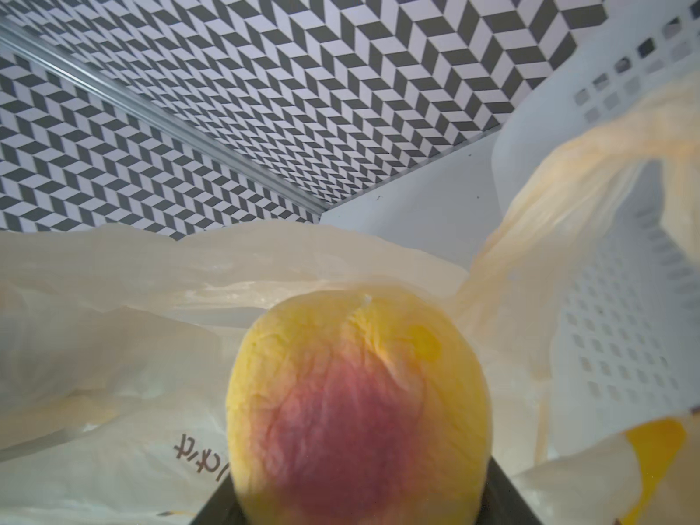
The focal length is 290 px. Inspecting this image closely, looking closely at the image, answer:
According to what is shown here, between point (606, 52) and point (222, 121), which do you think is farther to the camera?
point (222, 121)

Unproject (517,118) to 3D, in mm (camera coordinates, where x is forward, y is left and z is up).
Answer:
(199, -109, 88)

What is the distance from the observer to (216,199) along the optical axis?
0.655 metres

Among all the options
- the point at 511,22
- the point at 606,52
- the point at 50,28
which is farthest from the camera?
the point at 50,28

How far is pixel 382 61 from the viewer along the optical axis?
0.355 meters

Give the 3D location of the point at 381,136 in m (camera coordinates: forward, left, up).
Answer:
(0.482, -0.051, 0.189)

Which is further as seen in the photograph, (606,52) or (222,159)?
(222,159)

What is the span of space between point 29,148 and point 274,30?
1.591ft

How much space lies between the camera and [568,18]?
0.262 meters

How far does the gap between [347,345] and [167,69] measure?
0.596m

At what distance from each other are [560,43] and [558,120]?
153 millimetres

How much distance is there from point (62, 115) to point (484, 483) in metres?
0.762

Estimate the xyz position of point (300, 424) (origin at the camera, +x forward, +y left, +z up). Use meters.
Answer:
(0.061, 0.011, -0.032)

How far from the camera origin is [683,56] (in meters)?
0.156

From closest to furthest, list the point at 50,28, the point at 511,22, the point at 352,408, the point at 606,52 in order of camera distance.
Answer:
the point at 352,408 < the point at 606,52 < the point at 511,22 < the point at 50,28

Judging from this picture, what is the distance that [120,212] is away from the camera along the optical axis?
0.559 metres

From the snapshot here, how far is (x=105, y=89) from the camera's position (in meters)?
0.538

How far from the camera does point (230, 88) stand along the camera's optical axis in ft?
1.564

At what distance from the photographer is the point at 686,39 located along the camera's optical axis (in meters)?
0.151

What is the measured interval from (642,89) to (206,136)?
26.76 inches

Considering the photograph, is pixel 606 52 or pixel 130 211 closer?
pixel 606 52

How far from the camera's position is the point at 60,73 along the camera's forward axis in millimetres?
509

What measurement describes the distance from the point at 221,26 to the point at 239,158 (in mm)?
313
